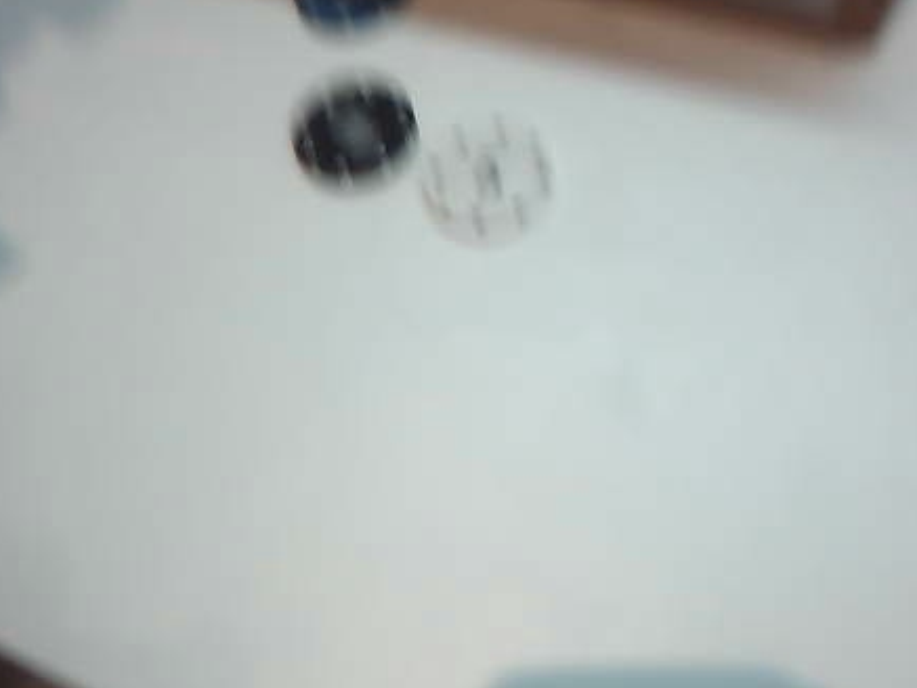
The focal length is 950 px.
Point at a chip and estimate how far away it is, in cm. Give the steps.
Position in the image: (353, 135)
Edges: (295, 145), (413, 116)
Span in the image = sqrt((413 - 295)^2 + (145 - 116)^2) = 122 px
Real span: about 3.9 cm
Depth = focal length * real span / span in the image = 950 * 3.9 / 122 = 30.4 cm
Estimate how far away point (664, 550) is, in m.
0.242
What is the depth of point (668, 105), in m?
0.289
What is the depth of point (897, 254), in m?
0.261
